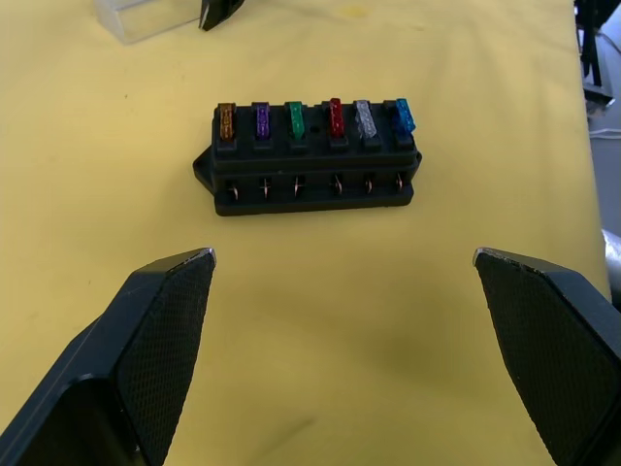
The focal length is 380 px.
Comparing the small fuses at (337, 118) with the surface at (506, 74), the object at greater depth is the surface at (506, 74).
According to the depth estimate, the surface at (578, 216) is 19cm from the camera.
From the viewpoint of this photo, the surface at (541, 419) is 7cm away.
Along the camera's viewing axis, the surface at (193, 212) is 18cm out.
